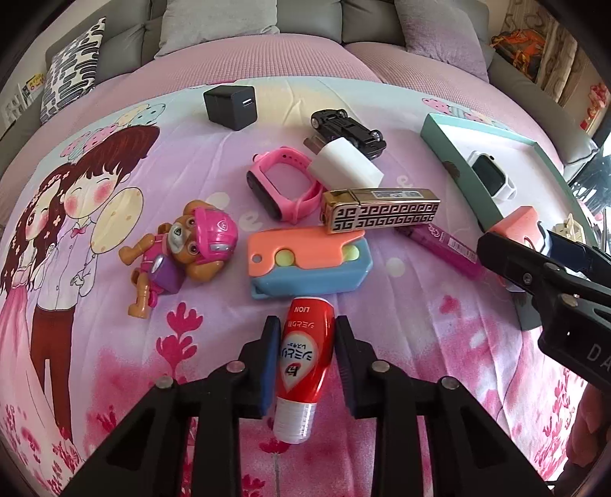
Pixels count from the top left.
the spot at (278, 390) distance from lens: 101 millimetres
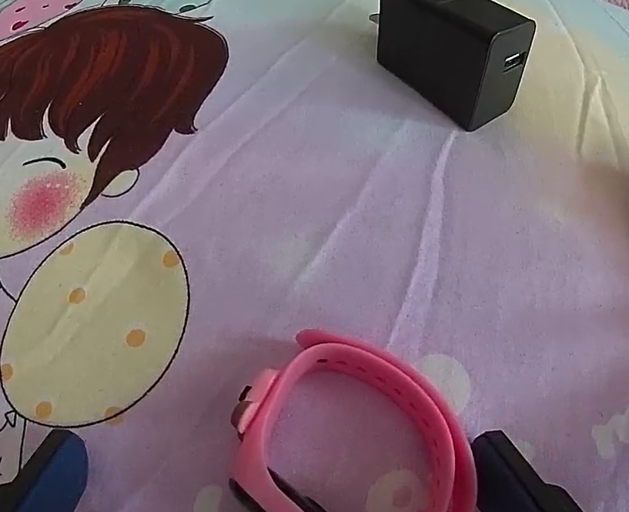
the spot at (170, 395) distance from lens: 116 millimetres
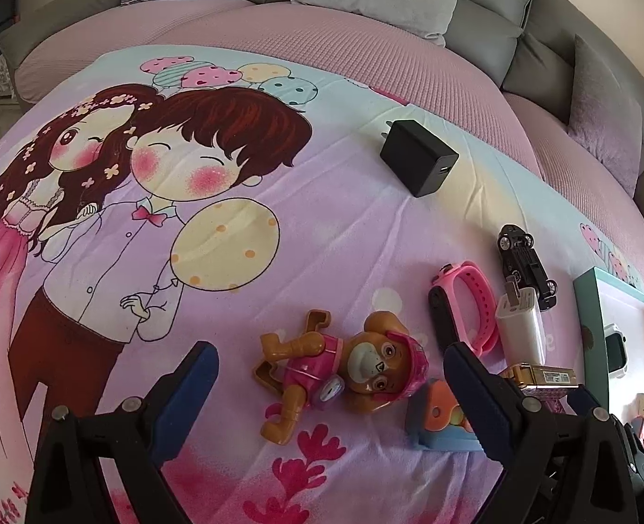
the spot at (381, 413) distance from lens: 129 millimetres
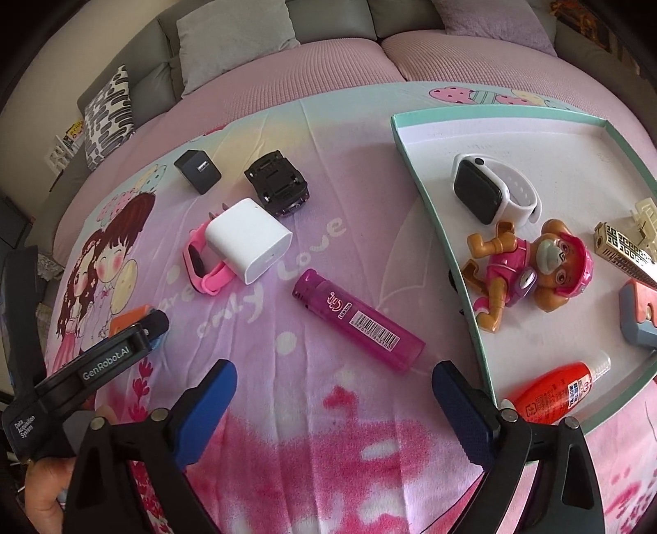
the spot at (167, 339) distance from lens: 169 millimetres
